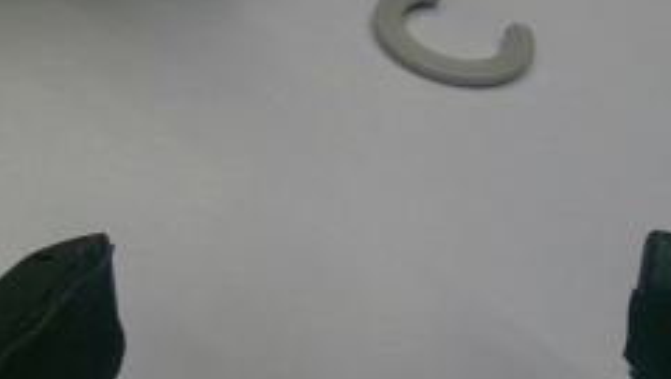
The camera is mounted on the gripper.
**What's the distance between pixel (279, 161) and pixel (610, 360), in centimeters? Just the number.**
10.8

**Between pixel (1, 327) and pixel (588, 197), what's the distance, in centimeters? Just the number.**
18.1

**Between pixel (1, 327) and pixel (576, 217), which is nearer the lens?**
pixel (1, 327)

**Quick check: how far is pixel (576, 217) from pixel (647, 60), in centimeters? Just the number.**
11.3

**What distance separates pixel (647, 60) from the camera, in centimeters? Just the number.**
26.7

**What's the camera's distance to pixel (279, 161), in centimeters? Just the number.**
18.9

